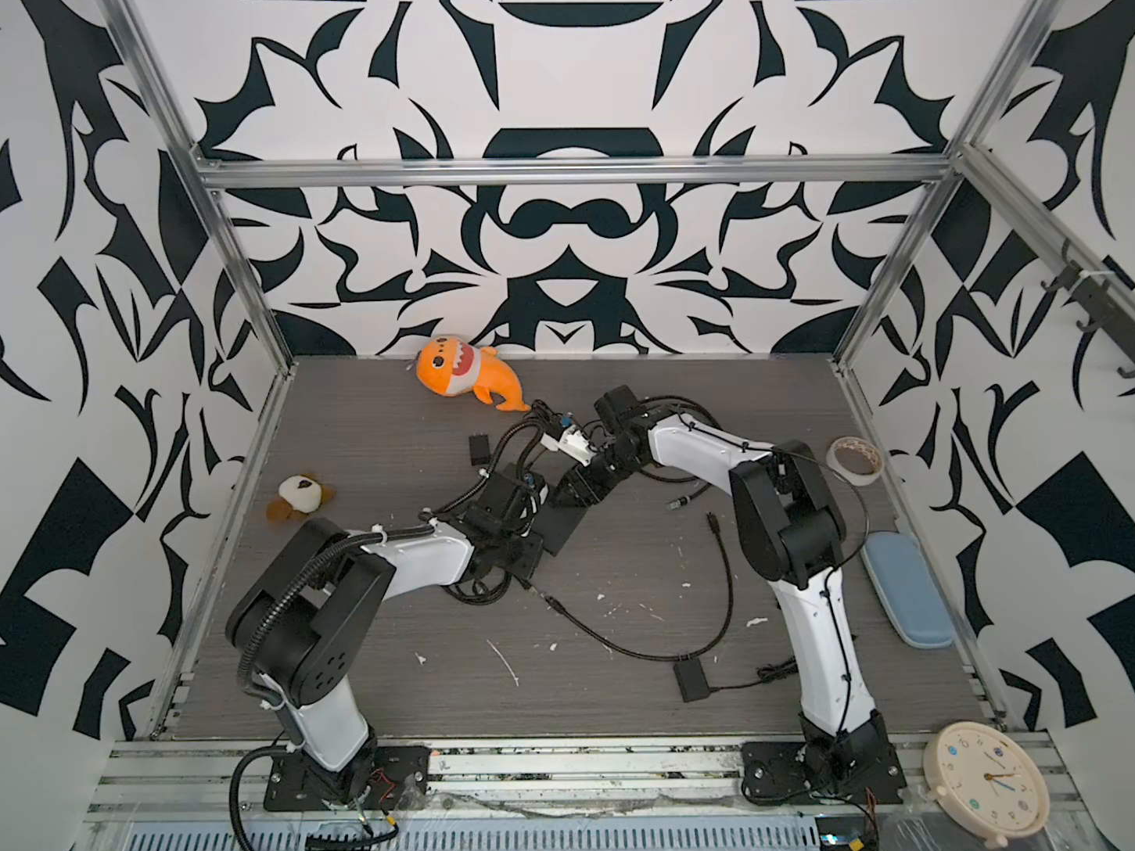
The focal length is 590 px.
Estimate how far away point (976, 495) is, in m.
0.918
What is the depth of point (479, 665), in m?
0.849
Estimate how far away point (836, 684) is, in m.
0.643
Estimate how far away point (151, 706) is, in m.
0.857
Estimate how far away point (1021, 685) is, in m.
0.835
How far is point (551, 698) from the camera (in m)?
0.822
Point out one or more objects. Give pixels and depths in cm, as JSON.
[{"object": "aluminium frame", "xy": [1010, 743], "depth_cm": 75.3}, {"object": "small brown plush toy", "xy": [300, 494], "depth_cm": 99.7}, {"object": "blue glasses case", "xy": [909, 591], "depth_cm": 89.9}, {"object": "black braided ethernet cable", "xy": [562, 612], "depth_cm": 89.7}, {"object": "orange plush fish toy", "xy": [450, 366], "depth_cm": 110.6}, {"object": "white double-sided tape roll", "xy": [857, 461], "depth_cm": 107.8}]
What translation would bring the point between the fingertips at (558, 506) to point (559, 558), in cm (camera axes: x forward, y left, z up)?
-4.3, -0.1, -7.9
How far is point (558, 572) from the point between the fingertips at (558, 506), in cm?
11.5
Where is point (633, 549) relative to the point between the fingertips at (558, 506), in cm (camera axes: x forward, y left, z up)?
-3.6, -12.3, -6.5
